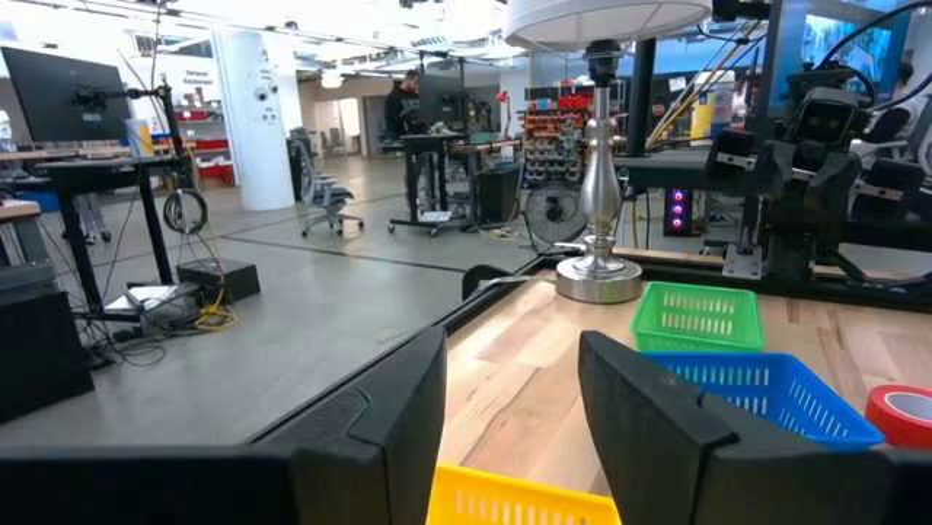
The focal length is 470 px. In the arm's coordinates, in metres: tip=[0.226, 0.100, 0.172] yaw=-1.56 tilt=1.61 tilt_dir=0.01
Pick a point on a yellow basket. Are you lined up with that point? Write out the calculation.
Yellow basket: at (476, 496)
Spot straight below the gripper: below the picture
Error right in the picture ≈ -0.017 m
Error up in the picture ≈ 0.127 m
Picture right, in the arm's axes = (cos(yaw), sin(yaw)) = (cos(-1.56), sin(-1.56)) = (0.011, -1.000)
Picture up, in the arm's axes = (-sin(yaw), cos(yaw)) = (1.000, 0.011)
Move = error right × picture right + error up × picture up = -0.017 × (0.011, -1.000) + 0.127 × (1.000, 0.011) = (0.127, 0.018) m
Goal = tip + move = (0.226, 0.100) + (0.127, 0.018) = (0.353, 0.118) m
Distance to move = √(0.127² + 0.018²) = 0.128 m
Lined up (within 0.02 m)? 0.128 ≥ 0.02, so no
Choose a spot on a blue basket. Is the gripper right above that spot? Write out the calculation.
Blue basket: at (765, 381)
Spot straight below the gripper: below the picture
Error right in the picture ≈ 0.223 m
Error up in the picture ≈ 0.241 m
Picture right, in the arm's axes = (cos(yaw), sin(yaw)) = (cos(-1.56), sin(-1.56)) = (0.011, -1.000)
Picture up, in the arm's axes = (-sin(yaw), cos(yaw)) = (1.000, 0.011)
Move = error right × picture right + error up × picture up = 0.223 × (0.011, -1.000) + 0.241 × (1.000, 0.011) = (0.243, -0.220) m
Goal = tip + move = (0.226, 0.100) + (0.243, -0.220) = (0.469, -0.120) m
Distance to move = √(0.243² + (-0.220)²) = 0.328 m
Lined up (within 0.02 m)? 0.328 ≥ 0.02, so no
